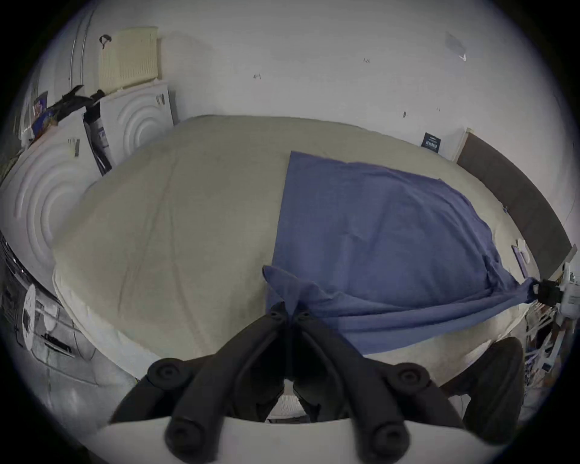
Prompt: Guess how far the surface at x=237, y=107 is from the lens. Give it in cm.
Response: ~88.8 cm.

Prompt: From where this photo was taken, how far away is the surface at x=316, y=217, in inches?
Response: ~10.4 in.

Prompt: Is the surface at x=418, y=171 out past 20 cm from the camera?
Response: Yes.

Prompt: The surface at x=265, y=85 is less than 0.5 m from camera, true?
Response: No.

